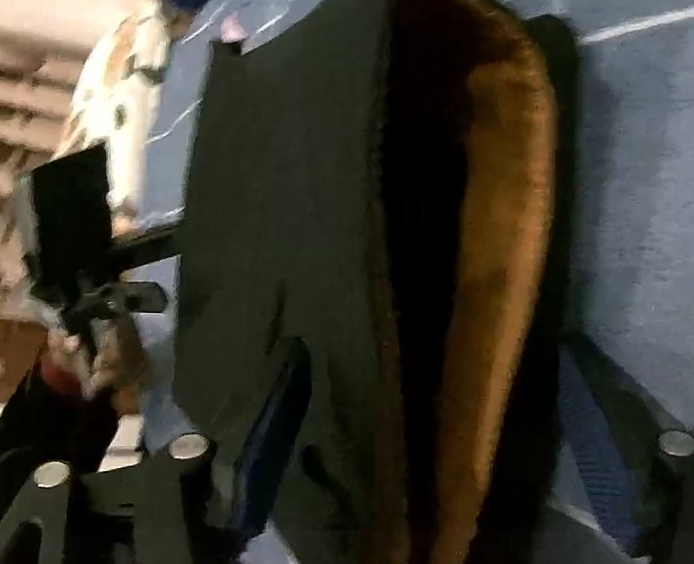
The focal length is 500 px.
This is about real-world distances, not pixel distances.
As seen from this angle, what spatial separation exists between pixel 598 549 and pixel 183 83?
2.091 feet

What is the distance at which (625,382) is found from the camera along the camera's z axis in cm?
9.5

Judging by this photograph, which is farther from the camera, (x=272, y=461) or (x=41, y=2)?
(x=41, y=2)

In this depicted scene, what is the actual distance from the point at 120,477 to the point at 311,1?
0.913 ft

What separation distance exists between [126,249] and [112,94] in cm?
67.0

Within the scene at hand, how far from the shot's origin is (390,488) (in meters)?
0.098

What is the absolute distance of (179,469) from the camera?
0.243 feet

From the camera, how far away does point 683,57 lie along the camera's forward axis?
8.5 centimetres

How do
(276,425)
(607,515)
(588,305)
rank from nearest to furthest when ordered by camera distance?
(607,515), (276,425), (588,305)

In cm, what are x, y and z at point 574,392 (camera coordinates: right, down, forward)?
(4.3, 2.3, 8.9)

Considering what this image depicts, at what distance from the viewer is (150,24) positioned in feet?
2.609

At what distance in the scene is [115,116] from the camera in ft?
2.634

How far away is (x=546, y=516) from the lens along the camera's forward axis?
0.363ft

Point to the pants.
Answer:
[286,188]

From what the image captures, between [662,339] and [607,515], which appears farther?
[662,339]

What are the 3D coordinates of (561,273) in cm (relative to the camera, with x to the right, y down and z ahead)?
(5.3, -0.1, 11.6)

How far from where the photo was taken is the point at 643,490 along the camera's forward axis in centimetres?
6.1

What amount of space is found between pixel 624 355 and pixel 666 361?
11mm
